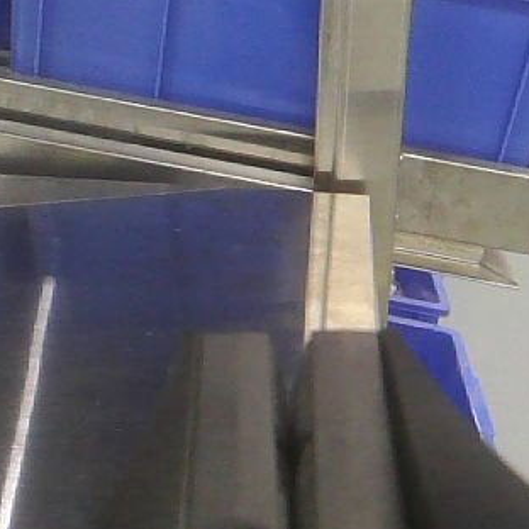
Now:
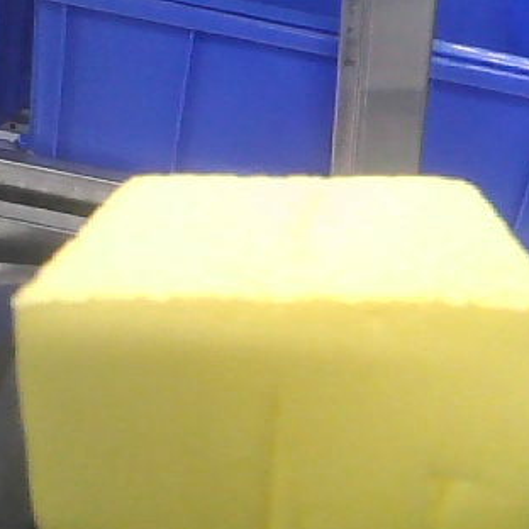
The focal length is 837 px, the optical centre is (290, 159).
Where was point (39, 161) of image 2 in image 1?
[21, 78]
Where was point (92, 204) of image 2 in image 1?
[78, 121]
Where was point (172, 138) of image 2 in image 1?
[156, 53]
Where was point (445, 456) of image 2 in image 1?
out of view
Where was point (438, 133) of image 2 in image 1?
[425, 39]
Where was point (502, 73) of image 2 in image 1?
out of view
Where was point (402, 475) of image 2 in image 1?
out of view
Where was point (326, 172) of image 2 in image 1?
[314, 84]
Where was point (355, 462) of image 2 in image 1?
out of view
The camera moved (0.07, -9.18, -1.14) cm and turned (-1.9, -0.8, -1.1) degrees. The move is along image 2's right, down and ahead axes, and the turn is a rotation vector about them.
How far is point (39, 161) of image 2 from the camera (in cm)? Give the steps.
Match in image 1: (21, 78)
Lens distortion: small
With the camera's turn undone = (21, 78) rotated by (1.9, 0.8, 1.1) degrees = (35, 45)
Disparity in y = 45 - 161 = -116 px
Pixels from centre = 45 - 159 = -114 px
Depth = (focal length × move down - pixels from centre × move ahead) / disparity = (837 × (-9.18) - (-114) × (-1.14)) / (-116) = (-7683.66 - 129.96) / (-116) = -7813.62 / (-116) = 67.4 cm
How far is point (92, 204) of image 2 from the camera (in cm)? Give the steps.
Match in image 1: (78, 121)
Lens distortion: small
With the camera's turn undone = (78, 121) rotated by (1.9, 0.8, 1.1) degrees = (91, 89)
Disparity in y = 89 - 204 = -115 px
Pixels from centre = 89 - 159 = -70 px
Depth = (focal length × move down - pixels from centre × move ahead) / disparity = (837 × (-9.18) - (-70) × (-1.14)) / (-115) = (-7683.66 - 79.8) / (-115) = -7763.46 / (-115) = 67.5 cm
